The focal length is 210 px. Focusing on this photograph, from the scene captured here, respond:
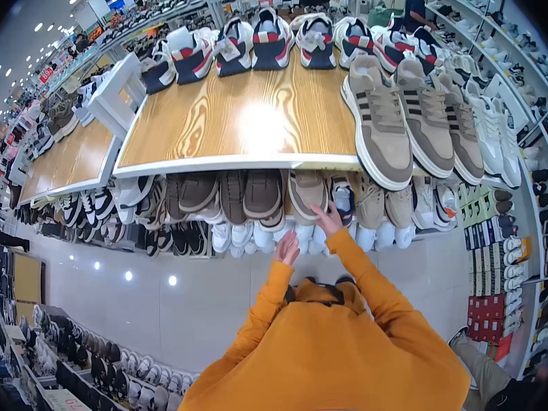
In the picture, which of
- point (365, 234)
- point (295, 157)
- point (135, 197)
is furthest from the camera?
point (365, 234)

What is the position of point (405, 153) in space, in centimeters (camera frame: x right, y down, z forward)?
(21.5, -8.6, 28.9)

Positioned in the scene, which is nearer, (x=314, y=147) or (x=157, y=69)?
(x=314, y=147)

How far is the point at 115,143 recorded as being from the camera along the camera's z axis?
453 mm

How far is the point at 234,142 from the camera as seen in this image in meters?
0.39

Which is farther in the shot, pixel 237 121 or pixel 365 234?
pixel 365 234

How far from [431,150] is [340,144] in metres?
0.18

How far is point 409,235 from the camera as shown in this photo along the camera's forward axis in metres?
0.92

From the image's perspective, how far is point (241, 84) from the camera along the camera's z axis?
1.478ft

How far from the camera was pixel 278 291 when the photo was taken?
45.8 centimetres

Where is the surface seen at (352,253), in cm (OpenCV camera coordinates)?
(19.6, 11.8, 48.8)

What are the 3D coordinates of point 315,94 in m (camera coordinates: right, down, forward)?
(0.094, -0.247, 0.414)

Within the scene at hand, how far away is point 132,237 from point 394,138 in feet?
4.10

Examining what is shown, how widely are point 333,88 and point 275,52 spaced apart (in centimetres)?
17.0

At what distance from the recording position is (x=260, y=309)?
0.43 metres

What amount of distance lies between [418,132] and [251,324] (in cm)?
53.3

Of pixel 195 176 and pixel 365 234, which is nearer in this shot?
pixel 195 176

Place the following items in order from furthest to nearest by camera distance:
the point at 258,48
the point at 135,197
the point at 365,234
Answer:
the point at 365,234 → the point at 135,197 → the point at 258,48

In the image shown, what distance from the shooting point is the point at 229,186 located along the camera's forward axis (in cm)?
61.1

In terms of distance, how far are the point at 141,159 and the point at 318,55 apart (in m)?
0.49

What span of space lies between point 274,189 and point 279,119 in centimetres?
22.3

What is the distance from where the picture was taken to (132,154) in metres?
0.42

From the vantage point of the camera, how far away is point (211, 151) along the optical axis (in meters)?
0.39
